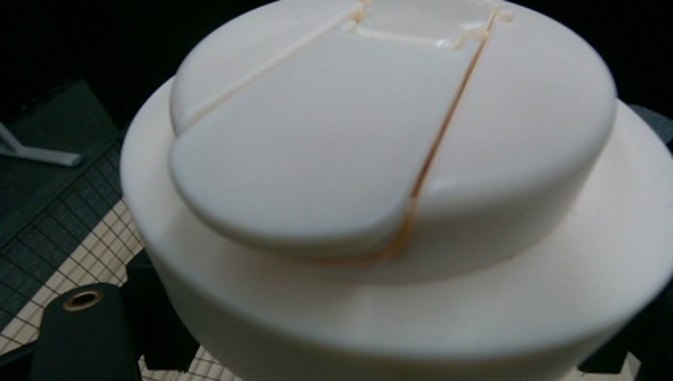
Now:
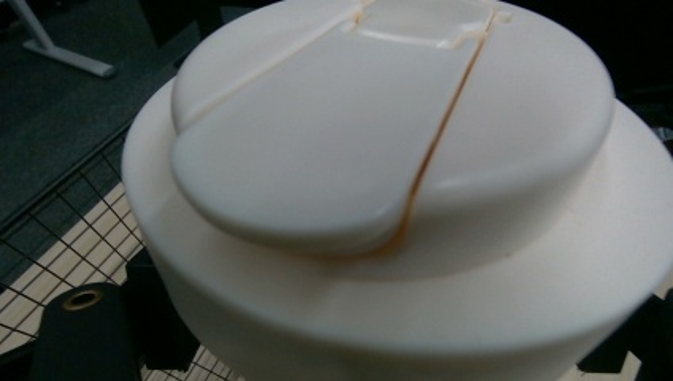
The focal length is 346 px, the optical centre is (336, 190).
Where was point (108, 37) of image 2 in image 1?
[74, 128]
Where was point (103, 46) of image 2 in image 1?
[70, 138]
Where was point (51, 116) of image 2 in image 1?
[25, 212]
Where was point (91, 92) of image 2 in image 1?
[62, 183]
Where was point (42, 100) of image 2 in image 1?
[15, 199]
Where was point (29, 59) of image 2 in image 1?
out of view
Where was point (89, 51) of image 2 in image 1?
[57, 145]
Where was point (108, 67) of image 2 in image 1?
[76, 156]
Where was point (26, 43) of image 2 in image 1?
out of view
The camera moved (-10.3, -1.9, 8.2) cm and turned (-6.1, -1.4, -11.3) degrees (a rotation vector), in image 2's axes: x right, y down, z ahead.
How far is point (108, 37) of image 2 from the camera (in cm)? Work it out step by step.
In image 1: (74, 128)
Lens distortion: small
Without the rotation = (74, 128) rotated by (6.1, 1.4, 11.3) degrees = (100, 40)
Disparity in x = 100 - 108 = -8 px, too small to triangulate
Depth by eye ≈ 166.1 cm
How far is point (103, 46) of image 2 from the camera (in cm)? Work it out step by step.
In image 1: (70, 138)
Lens distortion: small
Without the rotation = (70, 138) rotated by (6.1, 1.4, 11.3) degrees = (95, 50)
Disparity in x = 95 - 103 = -8 px, too small to triangulate
Depth by eye ≈ 160.9 cm
